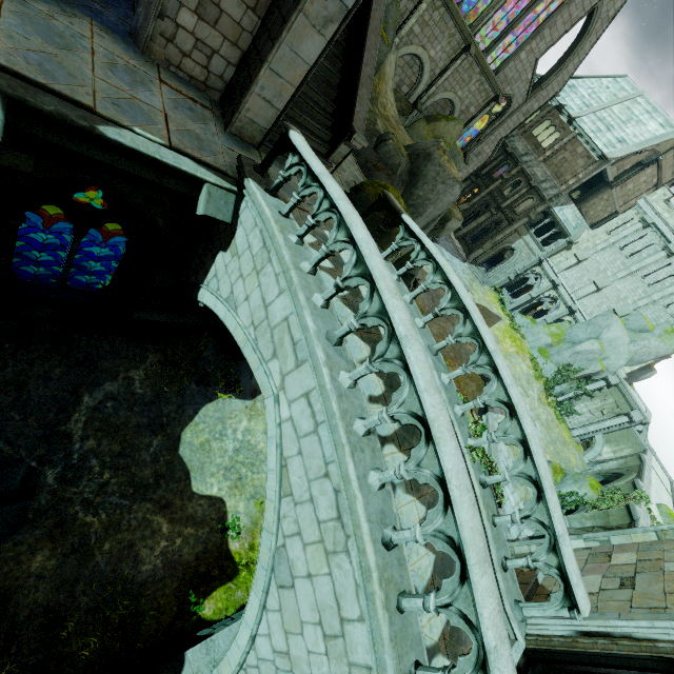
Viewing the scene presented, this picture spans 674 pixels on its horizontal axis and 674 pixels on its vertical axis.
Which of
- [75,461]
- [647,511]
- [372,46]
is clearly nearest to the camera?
[75,461]

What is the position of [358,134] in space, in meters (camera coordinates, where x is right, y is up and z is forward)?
(0.54, 5.10, 8.48)

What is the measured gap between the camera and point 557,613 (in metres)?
5.35

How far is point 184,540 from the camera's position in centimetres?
844

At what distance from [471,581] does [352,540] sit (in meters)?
1.38

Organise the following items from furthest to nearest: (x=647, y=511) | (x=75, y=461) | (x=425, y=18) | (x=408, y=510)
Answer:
(x=425, y=18) > (x=647, y=511) > (x=75, y=461) > (x=408, y=510)

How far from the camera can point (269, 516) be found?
17.5ft

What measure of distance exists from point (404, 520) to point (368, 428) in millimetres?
1633

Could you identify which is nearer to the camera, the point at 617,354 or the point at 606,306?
the point at 617,354

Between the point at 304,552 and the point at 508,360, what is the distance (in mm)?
30069

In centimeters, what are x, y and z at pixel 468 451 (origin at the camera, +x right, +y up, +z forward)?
(248, -216, 637)

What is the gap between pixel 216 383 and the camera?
36.5 ft

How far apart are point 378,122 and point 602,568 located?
15.5 metres

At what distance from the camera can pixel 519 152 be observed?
1430 inches

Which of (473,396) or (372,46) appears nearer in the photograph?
(372,46)

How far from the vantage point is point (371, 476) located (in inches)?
167

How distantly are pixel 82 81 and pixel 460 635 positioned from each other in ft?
32.9

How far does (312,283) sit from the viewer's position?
543 cm

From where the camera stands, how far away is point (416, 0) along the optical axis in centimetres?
1991

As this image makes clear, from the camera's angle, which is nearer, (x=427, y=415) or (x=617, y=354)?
(x=427, y=415)

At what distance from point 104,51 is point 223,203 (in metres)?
3.08

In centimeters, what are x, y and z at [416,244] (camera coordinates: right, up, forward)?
(183, 212, 775)

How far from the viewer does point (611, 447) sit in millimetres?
31656
